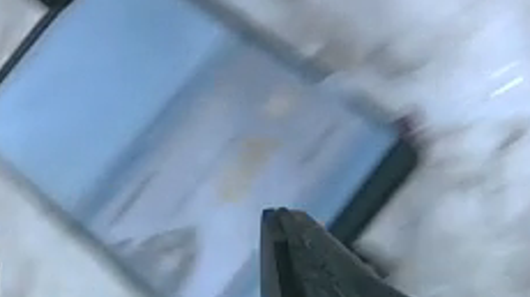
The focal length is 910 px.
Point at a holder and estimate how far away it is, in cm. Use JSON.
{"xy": [183, 146], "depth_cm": 32.9}
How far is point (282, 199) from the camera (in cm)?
30.9
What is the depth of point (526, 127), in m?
0.302
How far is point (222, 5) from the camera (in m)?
0.356
